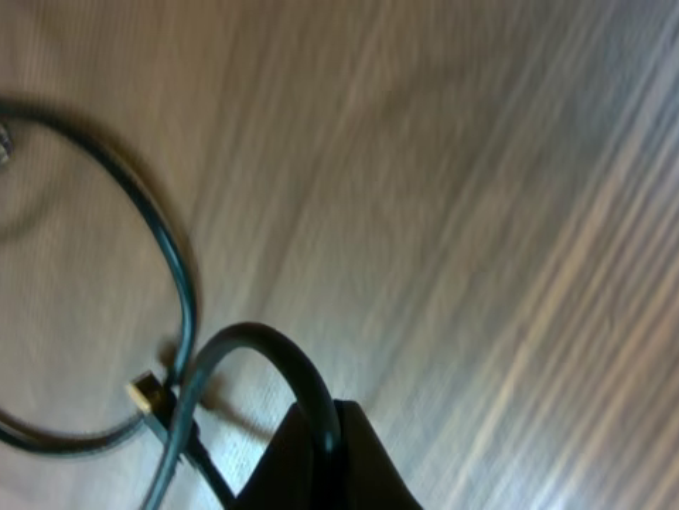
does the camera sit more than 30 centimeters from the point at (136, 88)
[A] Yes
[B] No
B
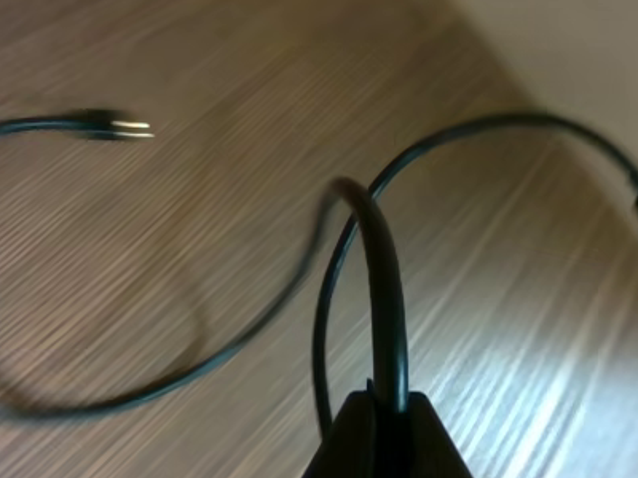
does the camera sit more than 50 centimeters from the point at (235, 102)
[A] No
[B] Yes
A
